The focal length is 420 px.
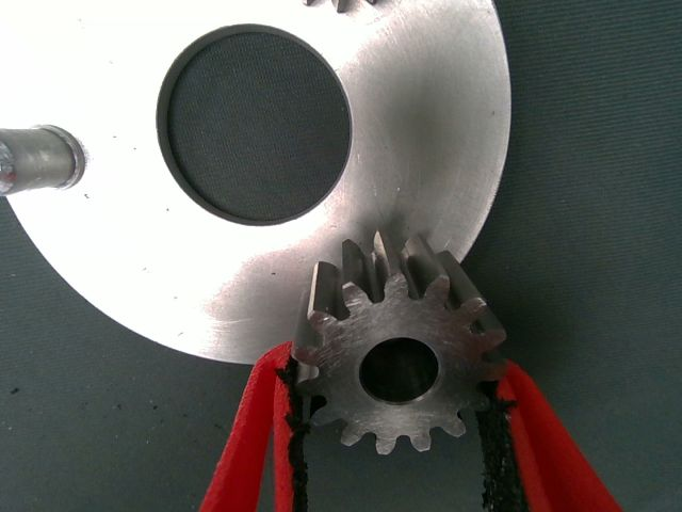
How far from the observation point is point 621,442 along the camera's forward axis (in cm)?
15.5

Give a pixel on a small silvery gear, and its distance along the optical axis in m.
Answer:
(400,357), 0.083 m

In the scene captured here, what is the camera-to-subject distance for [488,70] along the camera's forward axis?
104 millimetres

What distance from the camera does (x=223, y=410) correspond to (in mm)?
139

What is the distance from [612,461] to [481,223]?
0.117 meters

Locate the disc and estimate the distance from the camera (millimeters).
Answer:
(426,160), 110 millimeters

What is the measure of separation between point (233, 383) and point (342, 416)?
6.7cm

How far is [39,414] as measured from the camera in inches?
5.30

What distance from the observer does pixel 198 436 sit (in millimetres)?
142

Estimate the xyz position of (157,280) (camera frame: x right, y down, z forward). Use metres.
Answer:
(-0.053, 0.006, 0.115)

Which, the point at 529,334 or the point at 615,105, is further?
the point at 529,334

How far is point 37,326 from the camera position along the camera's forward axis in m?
0.126

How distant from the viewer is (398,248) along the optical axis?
0.115m

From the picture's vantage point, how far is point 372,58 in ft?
0.334

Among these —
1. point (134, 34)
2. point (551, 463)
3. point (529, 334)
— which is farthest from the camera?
point (529, 334)

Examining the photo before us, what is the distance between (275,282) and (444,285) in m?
0.058

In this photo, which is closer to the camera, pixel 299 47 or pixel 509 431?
pixel 509 431

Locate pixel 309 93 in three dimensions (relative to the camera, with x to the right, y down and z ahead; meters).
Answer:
(-0.010, -0.044, 0.110)

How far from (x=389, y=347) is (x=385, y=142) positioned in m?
0.054
